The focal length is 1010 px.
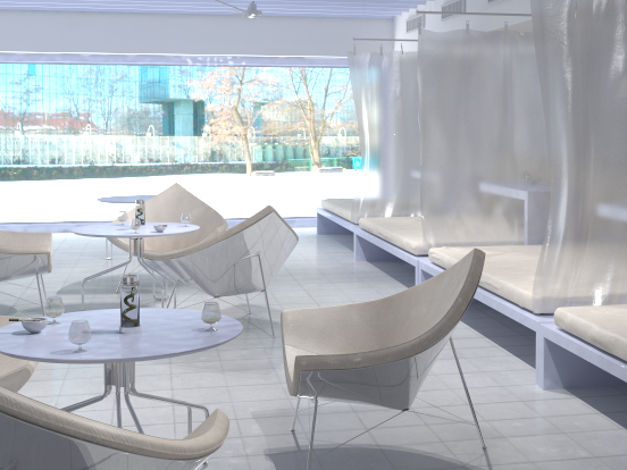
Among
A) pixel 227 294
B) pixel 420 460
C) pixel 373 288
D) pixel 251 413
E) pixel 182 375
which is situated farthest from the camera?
pixel 373 288

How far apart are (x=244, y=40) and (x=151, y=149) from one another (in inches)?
95.6

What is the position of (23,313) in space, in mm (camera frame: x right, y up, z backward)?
(-1858, -500, -6658)

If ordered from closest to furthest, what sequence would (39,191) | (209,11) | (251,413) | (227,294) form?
(251,413) < (227,294) < (209,11) < (39,191)

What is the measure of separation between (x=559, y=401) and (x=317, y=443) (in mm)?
1184

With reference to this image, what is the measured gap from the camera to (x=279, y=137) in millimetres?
13391

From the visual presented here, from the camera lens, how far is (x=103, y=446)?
85.2 inches

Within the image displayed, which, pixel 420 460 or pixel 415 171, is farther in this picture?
pixel 415 171

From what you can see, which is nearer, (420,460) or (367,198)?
(420,460)

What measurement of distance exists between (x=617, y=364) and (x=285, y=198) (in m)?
9.81

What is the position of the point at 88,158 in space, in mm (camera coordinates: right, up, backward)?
(-2870, 988, -13042)

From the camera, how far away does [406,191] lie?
9.02 metres

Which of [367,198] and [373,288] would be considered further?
[367,198]

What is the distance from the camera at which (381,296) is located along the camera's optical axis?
7.14 metres

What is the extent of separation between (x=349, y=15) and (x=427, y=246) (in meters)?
5.46

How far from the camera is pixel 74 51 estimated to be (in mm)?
11160

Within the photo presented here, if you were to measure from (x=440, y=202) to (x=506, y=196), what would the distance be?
474mm

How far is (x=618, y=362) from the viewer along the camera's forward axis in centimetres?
386

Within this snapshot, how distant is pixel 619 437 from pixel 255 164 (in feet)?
32.2

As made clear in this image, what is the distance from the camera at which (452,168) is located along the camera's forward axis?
679 cm

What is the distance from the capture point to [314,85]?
13.4 metres

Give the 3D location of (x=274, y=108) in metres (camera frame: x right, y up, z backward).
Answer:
(-0.52, 1.68, -13.34)

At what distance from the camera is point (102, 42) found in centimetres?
1119
